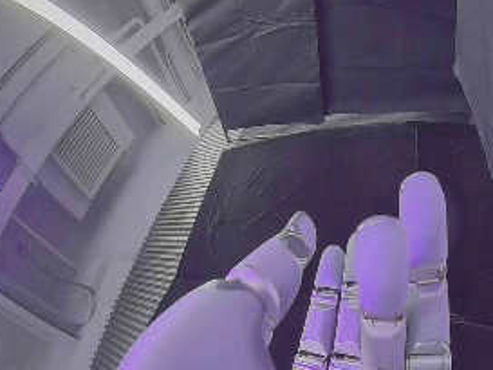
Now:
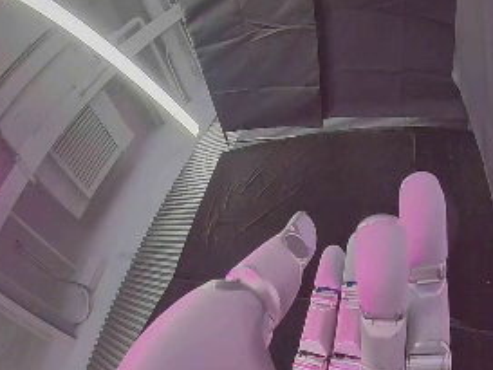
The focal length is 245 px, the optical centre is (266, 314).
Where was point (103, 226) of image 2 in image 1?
[105, 227]
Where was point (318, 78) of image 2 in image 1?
[319, 75]
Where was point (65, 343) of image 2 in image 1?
[69, 345]
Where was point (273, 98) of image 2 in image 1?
[274, 95]
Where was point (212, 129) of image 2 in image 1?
[212, 127]
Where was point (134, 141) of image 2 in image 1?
[135, 142]
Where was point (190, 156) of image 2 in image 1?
[191, 155]
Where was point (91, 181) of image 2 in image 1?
[92, 182]
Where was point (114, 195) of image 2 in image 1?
[116, 196]
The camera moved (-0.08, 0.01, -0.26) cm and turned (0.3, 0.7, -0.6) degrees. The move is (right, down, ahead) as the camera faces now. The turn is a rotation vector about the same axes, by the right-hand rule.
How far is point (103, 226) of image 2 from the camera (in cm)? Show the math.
In image 1: (105, 227)
Lens distortion: too large to triangulate
Depth by eye ≈ 159.2 cm
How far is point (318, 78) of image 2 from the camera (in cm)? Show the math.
In image 1: (319, 75)
Lens distortion: too large to triangulate
Depth by eye ≈ 95.4 cm
